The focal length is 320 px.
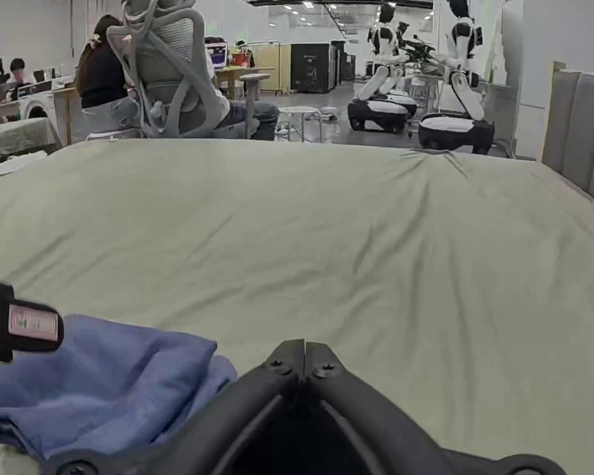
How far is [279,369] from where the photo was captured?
89mm

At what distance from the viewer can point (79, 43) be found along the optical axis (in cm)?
538.0

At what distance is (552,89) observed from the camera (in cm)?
80.0

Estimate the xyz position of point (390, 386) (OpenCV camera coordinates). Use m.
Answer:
(0.086, 0.142, 0.279)

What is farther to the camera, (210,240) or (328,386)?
(210,240)

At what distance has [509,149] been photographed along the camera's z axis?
2657mm

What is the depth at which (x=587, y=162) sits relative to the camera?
2.146 feet

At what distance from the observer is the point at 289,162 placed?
35.22 inches

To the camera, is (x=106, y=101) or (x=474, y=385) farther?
(x=106, y=101)

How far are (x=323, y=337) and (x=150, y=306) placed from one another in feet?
0.694

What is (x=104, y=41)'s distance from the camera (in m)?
1.432

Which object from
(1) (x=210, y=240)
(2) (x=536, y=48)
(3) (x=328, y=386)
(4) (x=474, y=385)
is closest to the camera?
(3) (x=328, y=386)

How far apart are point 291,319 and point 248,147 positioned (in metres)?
0.815

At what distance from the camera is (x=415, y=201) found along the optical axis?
2.133 ft

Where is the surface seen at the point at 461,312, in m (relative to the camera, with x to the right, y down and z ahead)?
(0.198, 0.095, 0.358)

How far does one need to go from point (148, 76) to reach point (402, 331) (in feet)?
4.723

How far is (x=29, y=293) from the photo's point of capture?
1.203 feet

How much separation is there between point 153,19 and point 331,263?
3.897ft

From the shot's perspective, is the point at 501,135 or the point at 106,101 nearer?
the point at 106,101

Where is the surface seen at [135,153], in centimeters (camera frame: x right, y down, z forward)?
(-56.6, -27.9, 101.9)

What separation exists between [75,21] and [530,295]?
866.5cm

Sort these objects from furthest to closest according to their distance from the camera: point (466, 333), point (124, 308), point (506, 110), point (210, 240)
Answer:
point (506, 110) > point (210, 240) > point (124, 308) > point (466, 333)

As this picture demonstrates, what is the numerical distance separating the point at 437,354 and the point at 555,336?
0.161 meters
